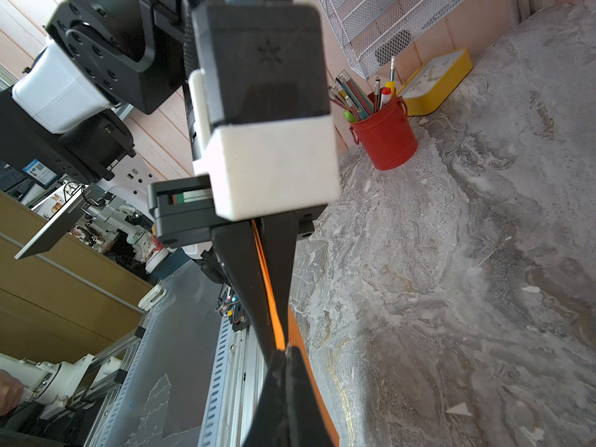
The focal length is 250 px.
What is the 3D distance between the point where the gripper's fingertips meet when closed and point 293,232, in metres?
0.051

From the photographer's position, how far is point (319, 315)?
1.340ft

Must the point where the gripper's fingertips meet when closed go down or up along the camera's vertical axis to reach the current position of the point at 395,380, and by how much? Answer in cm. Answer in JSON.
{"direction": "down", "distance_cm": 11.4}

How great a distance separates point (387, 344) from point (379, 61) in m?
0.490

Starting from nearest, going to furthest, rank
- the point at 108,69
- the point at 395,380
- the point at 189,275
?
1. the point at 108,69
2. the point at 395,380
3. the point at 189,275

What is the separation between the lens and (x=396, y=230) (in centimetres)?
41.3

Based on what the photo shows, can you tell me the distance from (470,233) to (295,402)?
1.154 feet

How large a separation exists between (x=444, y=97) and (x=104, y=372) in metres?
1.154

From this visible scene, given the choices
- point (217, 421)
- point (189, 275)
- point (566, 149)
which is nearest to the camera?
point (566, 149)

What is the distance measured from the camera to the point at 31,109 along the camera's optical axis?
10.20 inches

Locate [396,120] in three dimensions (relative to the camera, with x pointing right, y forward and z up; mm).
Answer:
(180, 464, 176)

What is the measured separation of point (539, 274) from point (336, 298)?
24.1 centimetres

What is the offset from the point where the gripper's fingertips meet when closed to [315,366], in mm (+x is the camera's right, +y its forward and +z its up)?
(27, 262, -139)

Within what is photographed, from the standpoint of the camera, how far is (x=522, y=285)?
0.884ft

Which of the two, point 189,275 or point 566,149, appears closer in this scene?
point 566,149

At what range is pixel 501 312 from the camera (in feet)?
0.873

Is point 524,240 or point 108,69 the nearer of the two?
point 108,69

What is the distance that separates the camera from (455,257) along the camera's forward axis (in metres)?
0.329

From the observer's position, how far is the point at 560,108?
0.366 m

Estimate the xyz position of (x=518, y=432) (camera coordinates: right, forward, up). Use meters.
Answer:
(0.179, 0.213, -0.158)

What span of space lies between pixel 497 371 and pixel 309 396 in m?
0.264

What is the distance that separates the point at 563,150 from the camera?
327mm

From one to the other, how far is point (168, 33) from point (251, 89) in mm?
124

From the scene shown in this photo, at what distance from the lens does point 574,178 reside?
0.300 m

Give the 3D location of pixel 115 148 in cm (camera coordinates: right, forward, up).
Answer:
(-25.7, 33.9, 9.9)

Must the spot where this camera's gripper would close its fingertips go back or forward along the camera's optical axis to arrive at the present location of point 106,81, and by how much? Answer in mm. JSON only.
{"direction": "forward", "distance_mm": 87}

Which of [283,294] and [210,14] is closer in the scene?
[210,14]
